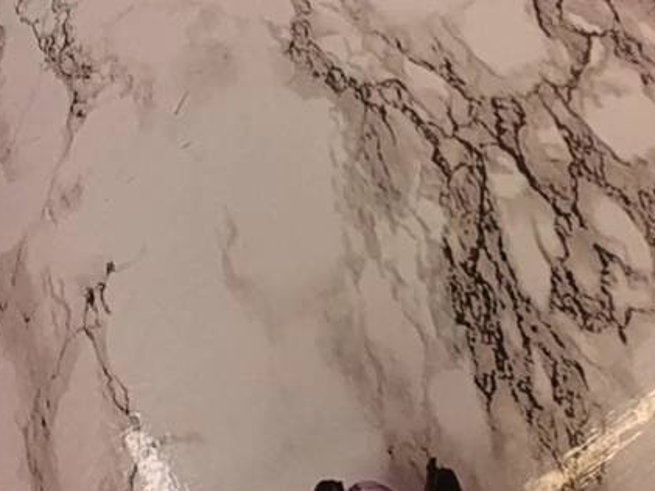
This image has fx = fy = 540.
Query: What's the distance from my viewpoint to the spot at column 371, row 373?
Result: Close to 116 millimeters.
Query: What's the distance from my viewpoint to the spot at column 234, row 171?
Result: Close to 146 millimeters.
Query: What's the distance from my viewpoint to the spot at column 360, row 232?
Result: Close to 129 millimeters.
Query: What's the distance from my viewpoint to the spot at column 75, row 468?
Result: Close to 126 millimeters.
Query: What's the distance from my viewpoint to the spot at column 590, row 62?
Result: Close to 129 millimeters.
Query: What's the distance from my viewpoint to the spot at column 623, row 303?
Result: Close to 106 millimeters.
